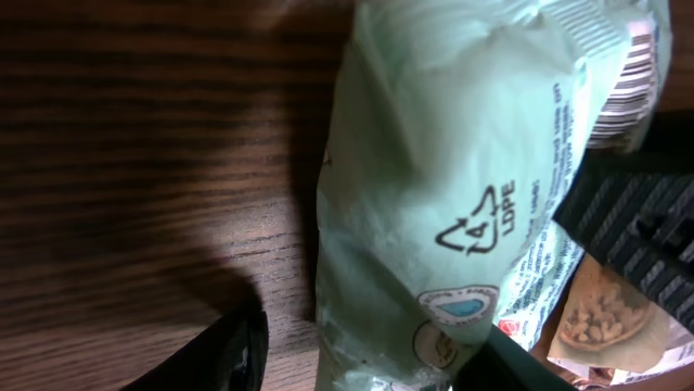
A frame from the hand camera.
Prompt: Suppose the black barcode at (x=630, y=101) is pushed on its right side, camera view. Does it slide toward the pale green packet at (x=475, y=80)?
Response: yes

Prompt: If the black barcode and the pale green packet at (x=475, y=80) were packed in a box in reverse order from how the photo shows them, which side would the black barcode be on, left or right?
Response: left

